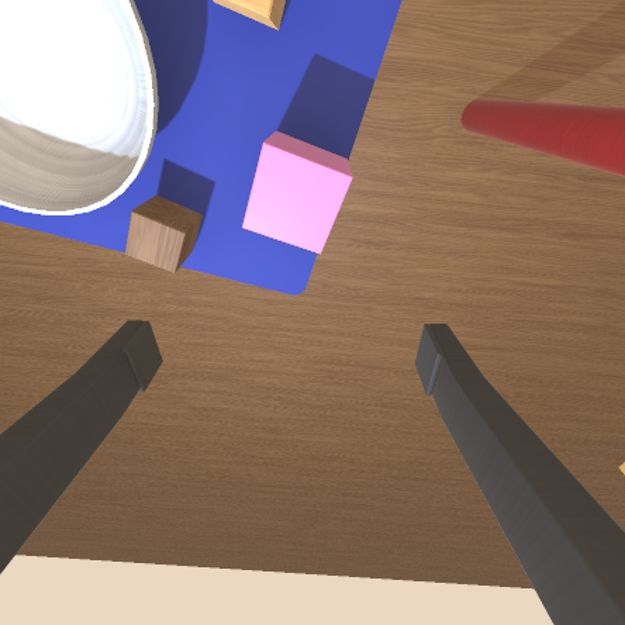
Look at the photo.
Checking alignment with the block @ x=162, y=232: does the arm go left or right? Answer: left
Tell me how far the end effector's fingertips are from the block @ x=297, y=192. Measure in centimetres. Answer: 10.2 cm
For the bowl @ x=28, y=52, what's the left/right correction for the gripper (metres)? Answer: 0.168 m left
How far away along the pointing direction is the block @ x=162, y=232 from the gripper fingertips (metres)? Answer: 0.118 m
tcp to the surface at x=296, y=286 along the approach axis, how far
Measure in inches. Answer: 6.1 in
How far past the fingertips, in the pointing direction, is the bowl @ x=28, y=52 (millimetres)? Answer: 148 mm
